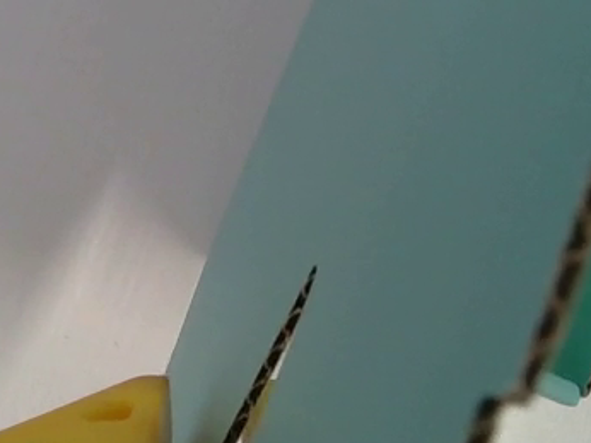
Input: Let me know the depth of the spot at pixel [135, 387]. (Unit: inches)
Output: 3.4 in.
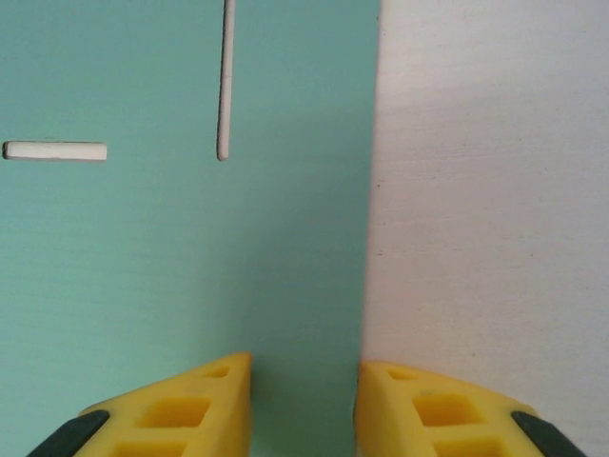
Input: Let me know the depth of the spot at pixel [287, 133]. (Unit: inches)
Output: 3.4 in.
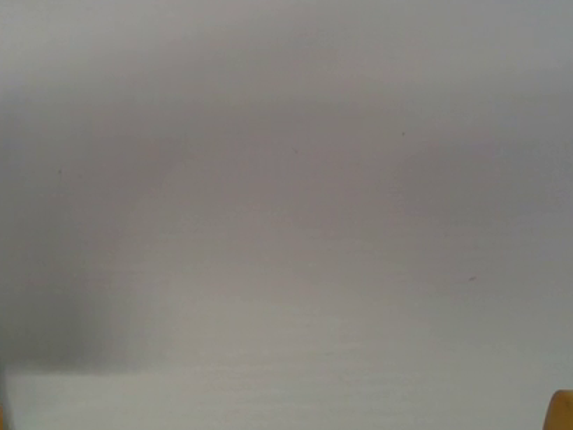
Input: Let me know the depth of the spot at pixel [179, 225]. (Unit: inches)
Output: 10.7 in.
